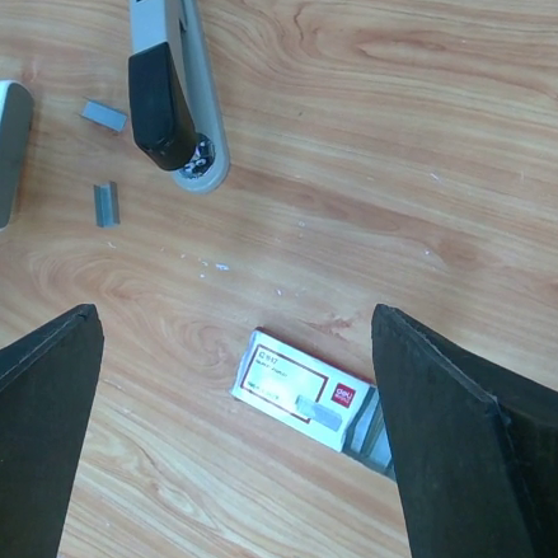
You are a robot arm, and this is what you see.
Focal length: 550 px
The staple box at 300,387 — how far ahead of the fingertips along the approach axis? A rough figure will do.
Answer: 5 centimetres more.
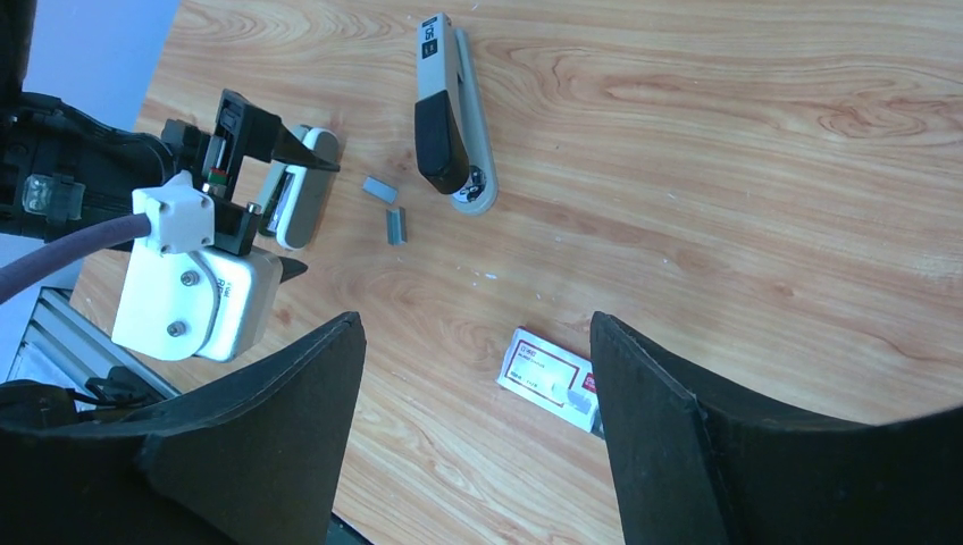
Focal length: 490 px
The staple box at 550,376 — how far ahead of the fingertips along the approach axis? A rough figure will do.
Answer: 6 centimetres more.
